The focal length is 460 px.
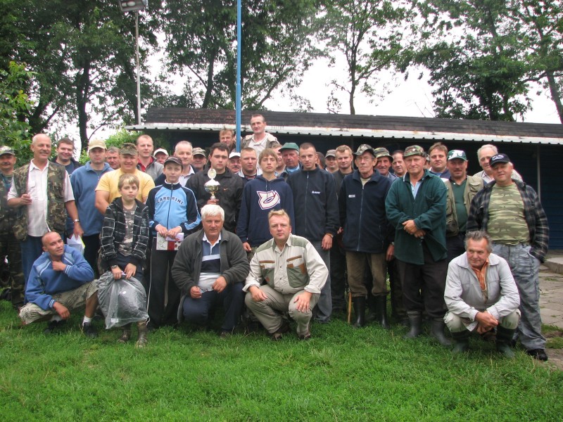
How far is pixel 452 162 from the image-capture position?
4.96 meters

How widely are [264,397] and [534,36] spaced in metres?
26.1

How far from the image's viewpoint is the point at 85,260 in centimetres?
496

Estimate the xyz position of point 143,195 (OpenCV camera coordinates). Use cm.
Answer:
(-160, -18, 531)

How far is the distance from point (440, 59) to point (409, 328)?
21.6m

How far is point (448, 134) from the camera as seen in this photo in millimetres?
10836

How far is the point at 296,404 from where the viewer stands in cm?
320

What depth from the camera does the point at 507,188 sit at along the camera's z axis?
14.4ft

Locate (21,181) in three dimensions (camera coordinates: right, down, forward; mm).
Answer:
(-3029, -348, 5359)

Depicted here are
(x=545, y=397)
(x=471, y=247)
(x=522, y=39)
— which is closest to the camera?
(x=545, y=397)

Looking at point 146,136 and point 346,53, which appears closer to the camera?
point 146,136

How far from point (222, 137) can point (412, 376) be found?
4457 mm

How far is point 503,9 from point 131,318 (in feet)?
81.0

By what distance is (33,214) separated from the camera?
5.37m

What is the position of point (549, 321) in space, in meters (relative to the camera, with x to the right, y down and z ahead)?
(3.26, 1.34, 5.58)

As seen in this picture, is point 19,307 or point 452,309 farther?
point 19,307

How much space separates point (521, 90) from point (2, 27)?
21079 mm

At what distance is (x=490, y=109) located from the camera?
2258 cm

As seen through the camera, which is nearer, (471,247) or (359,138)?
(471,247)

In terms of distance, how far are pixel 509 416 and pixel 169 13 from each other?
2130cm

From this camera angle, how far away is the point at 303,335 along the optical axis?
4684mm

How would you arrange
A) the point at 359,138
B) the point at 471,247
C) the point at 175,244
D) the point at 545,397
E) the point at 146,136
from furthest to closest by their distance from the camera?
the point at 359,138
the point at 146,136
the point at 175,244
the point at 471,247
the point at 545,397

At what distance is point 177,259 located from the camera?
4.81 meters
